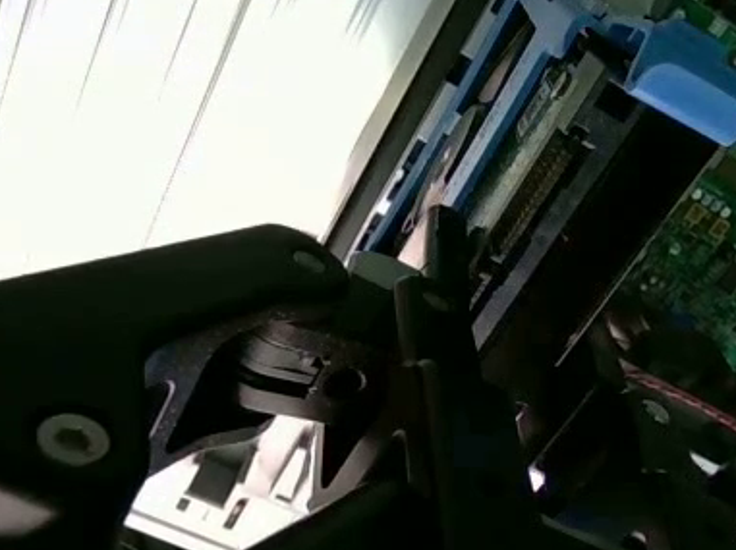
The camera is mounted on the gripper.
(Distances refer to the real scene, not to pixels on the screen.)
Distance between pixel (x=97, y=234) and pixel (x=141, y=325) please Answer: The 3D distance between pixel (x=97, y=234) and pixel (x=141, y=325) comes to 45.0 centimeters.
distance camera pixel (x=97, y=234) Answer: In camera coordinates, pixel (x=97, y=234) has a depth of 51.2 centimeters.
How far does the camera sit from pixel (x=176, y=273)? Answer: Relative to the camera, pixel (x=176, y=273) sits at a depth of 9.7 centimeters.
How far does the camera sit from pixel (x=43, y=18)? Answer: Pixel (x=43, y=18) appears at a camera distance of 45.5 centimeters.
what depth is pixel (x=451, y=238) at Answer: From where the picture was taken, pixel (x=451, y=238) is about 13.8 centimeters away.
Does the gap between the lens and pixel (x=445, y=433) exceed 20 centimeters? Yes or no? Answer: No.
